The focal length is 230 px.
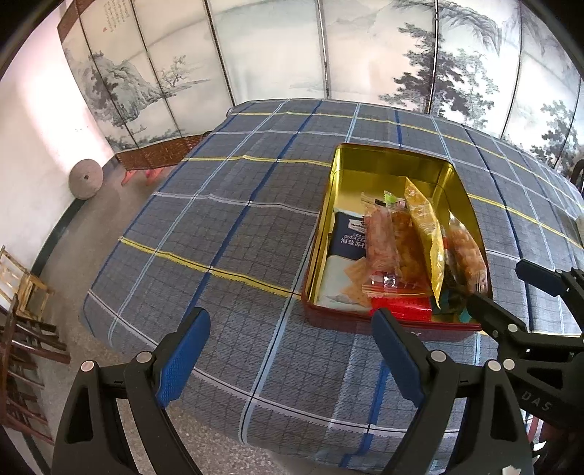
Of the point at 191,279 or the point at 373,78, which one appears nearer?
the point at 191,279

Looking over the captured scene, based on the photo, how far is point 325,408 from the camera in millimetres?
154

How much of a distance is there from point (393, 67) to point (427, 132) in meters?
0.604

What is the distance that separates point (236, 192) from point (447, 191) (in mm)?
320

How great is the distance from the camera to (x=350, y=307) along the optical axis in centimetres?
16.8

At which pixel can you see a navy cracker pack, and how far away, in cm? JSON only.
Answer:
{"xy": [348, 234], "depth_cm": 21.3}

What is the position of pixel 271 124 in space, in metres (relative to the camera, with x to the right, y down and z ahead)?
(-0.046, -0.286, 0.462)

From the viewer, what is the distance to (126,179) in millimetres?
1718

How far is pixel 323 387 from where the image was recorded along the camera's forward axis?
0.167m

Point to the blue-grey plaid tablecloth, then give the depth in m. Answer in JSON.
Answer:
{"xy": [226, 234], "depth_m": 0.282}

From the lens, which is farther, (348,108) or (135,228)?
(348,108)

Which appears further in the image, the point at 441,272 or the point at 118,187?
the point at 118,187

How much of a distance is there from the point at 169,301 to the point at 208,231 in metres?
0.107

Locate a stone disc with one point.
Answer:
[85,179]

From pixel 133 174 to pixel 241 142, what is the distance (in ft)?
6.760

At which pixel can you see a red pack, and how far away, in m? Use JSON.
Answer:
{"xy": [399, 307], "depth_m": 0.159}

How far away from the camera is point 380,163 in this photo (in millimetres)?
294

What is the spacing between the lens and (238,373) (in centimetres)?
18.1

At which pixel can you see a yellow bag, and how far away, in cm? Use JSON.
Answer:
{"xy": [425, 227], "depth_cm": 14.3}

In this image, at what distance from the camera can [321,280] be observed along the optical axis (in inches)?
7.35

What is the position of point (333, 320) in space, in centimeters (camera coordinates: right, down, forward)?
(3.4, 5.8, 17.2)

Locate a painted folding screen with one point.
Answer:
[277, 48]

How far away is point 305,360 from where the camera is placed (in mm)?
184
